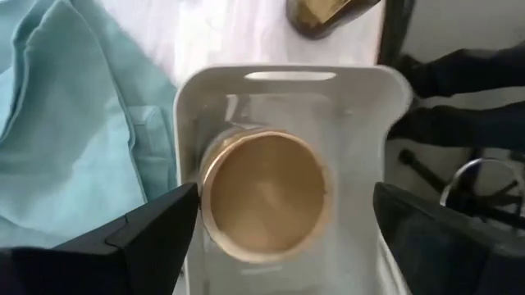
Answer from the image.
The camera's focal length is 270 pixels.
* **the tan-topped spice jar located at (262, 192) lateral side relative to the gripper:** left
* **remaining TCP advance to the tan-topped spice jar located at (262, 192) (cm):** 1.2
